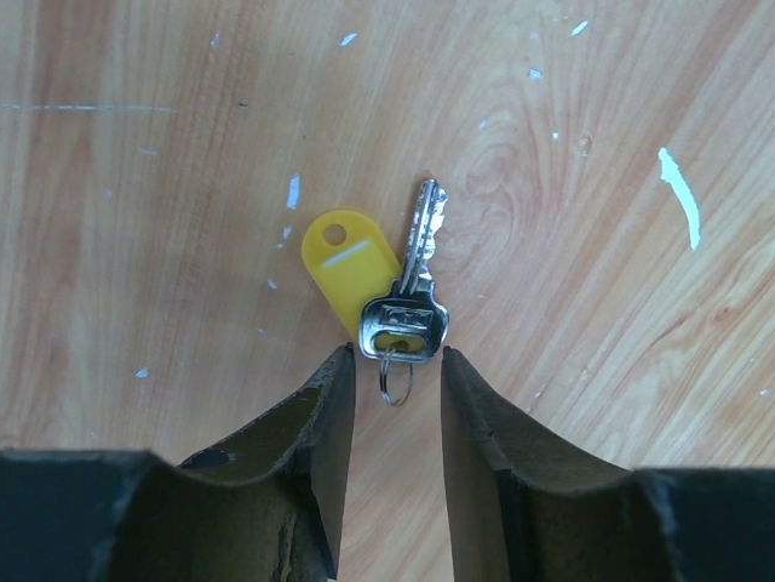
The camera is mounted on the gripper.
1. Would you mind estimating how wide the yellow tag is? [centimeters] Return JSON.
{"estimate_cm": 2.2}
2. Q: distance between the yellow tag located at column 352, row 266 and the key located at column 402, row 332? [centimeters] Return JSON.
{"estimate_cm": 2.3}
